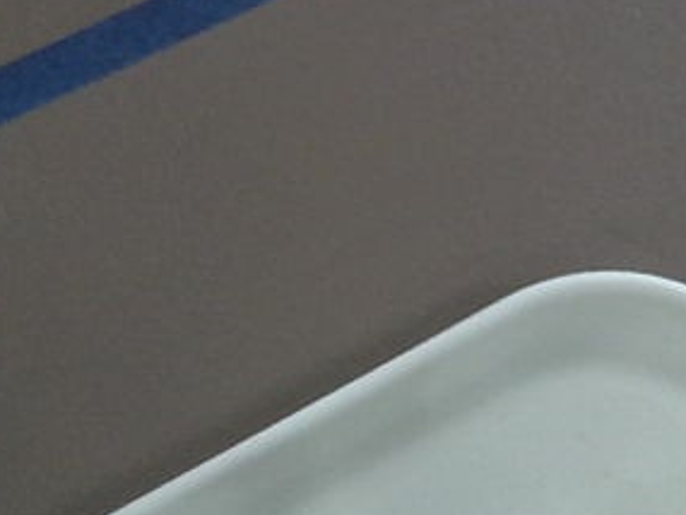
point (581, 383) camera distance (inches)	7.1
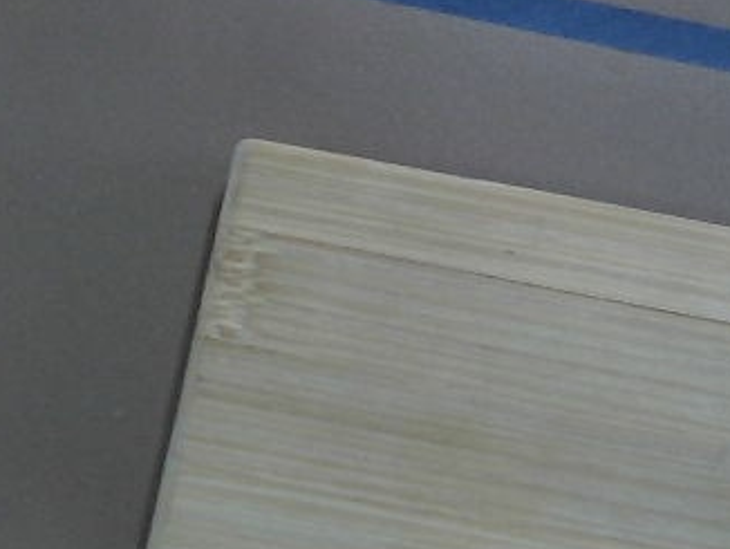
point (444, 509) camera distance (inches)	8.6
